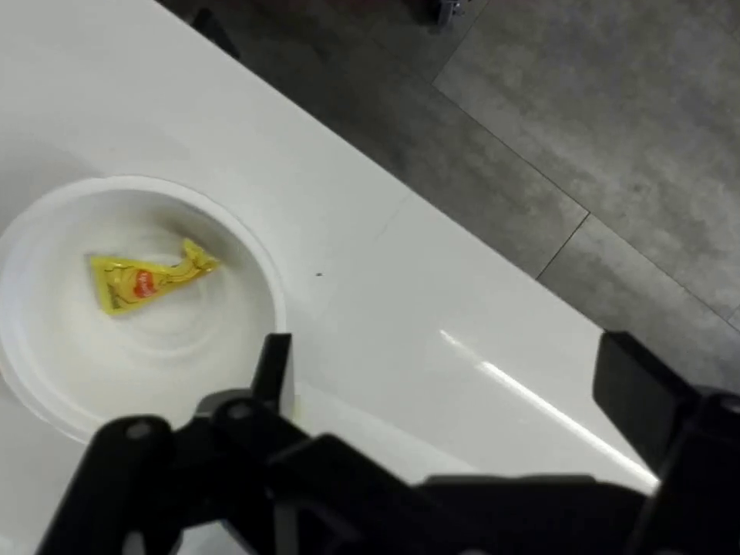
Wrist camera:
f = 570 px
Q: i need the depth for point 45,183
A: That's 31.7 centimeters.
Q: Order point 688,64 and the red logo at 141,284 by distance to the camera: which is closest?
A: The red logo at 141,284 is the nearer one.
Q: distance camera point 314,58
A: I'd estimate 113.0 centimeters.
